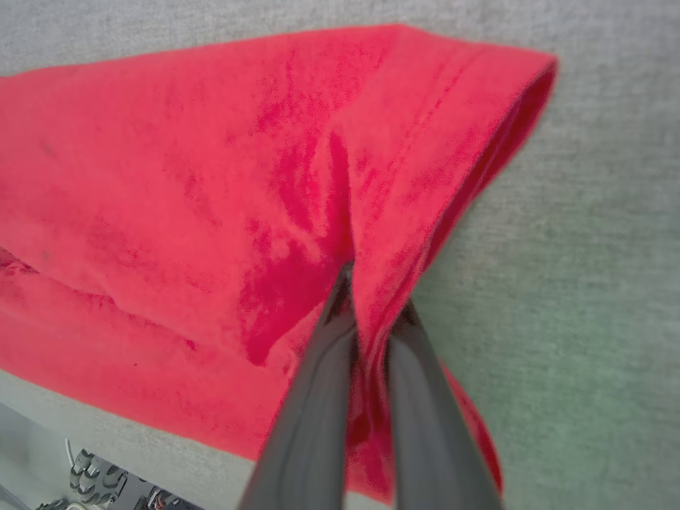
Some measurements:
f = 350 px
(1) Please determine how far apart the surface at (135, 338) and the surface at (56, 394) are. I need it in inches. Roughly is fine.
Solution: 4 in
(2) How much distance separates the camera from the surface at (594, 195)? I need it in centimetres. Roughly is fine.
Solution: 8 cm
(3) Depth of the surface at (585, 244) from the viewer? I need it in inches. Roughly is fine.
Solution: 3 in
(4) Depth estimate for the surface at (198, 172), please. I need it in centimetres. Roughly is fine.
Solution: 11 cm
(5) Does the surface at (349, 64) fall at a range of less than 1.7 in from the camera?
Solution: No
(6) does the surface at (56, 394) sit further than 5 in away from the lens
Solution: Yes
